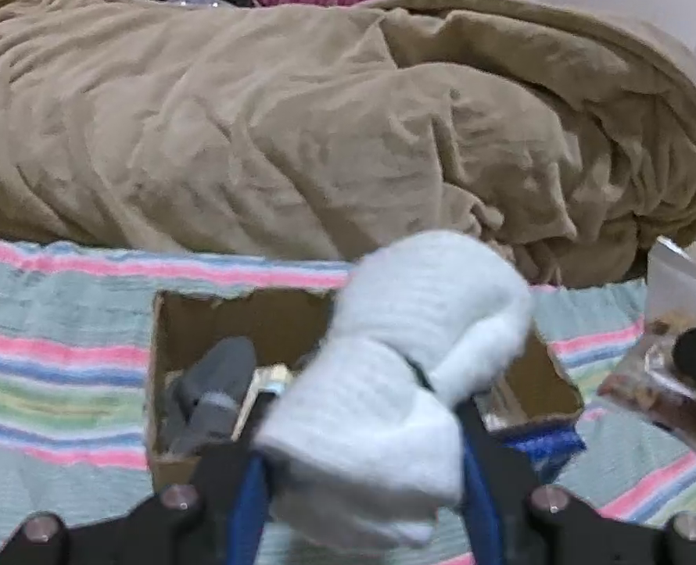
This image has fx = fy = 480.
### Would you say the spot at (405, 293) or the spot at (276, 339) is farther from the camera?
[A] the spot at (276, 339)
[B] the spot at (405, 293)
A

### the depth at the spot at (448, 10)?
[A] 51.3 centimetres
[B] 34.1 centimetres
A

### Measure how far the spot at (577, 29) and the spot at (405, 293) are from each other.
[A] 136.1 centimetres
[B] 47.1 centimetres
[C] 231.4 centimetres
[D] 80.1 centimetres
B

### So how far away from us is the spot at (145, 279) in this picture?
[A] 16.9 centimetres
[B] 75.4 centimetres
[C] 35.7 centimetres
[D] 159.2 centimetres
C

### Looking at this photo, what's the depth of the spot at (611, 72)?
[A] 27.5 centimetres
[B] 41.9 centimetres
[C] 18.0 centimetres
B

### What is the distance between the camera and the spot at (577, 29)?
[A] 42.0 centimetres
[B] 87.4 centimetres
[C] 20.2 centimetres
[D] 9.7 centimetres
A

